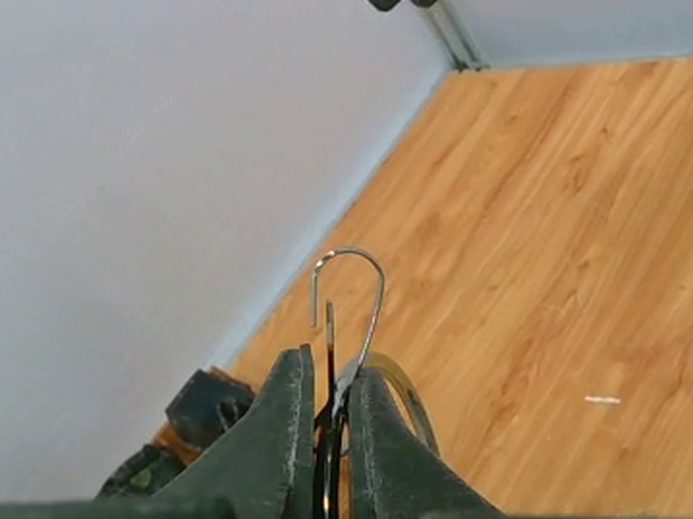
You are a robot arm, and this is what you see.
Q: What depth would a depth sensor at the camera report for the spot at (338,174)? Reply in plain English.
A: I'd say 92.1 cm.
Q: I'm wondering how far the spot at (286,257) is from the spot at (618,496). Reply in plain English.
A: Looks like 49.1 cm.
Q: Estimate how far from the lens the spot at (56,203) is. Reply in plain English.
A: I'd say 71.2 cm.
